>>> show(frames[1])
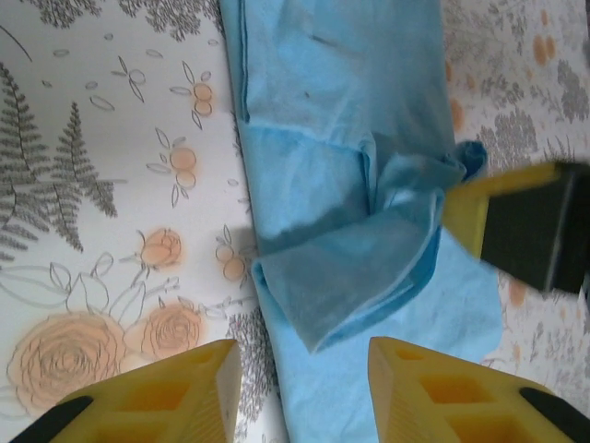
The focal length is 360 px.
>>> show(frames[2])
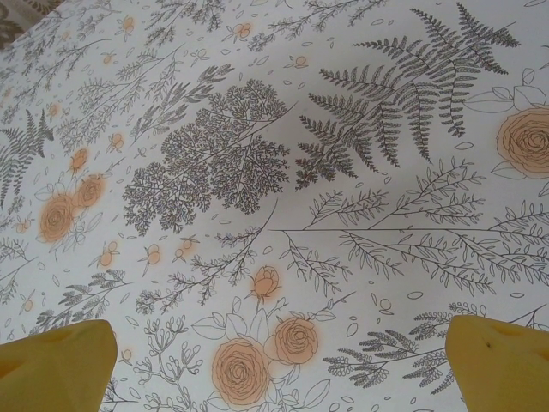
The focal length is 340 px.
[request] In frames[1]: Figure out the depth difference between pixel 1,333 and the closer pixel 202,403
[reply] 70 millimeters.
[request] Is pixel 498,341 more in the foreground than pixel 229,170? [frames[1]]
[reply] No.
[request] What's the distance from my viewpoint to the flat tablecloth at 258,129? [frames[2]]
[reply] 246 millimeters.
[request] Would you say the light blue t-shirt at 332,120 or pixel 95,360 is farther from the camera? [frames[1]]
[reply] The light blue t-shirt at 332,120.
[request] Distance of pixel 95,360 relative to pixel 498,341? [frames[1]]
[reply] 299 millimeters.
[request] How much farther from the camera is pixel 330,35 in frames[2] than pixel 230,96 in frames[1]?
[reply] 52 millimeters.
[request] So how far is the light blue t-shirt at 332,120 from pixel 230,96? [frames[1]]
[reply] 63 millimeters.
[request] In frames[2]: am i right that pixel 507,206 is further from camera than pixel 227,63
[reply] No.
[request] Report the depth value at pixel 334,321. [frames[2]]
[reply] 193 millimeters.
